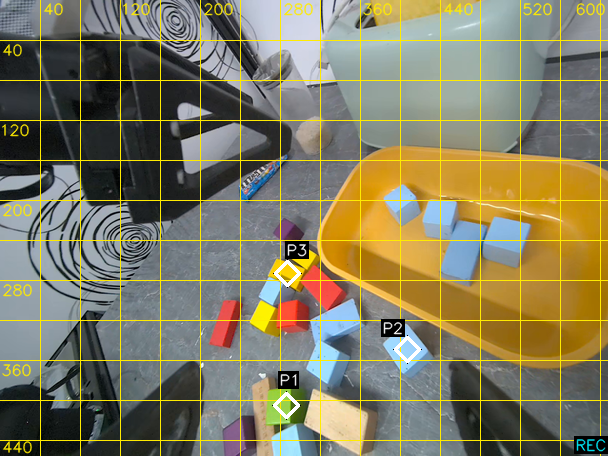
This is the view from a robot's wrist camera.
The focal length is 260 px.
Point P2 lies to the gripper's right.
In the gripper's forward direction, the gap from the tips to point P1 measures 9.2 centimetres.
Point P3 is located 27.4 centimetres from the end effector's fingertips.
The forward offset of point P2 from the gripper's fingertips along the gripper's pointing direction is 9.9 centimetres.
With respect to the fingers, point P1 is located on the left.
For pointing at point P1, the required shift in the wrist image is down.
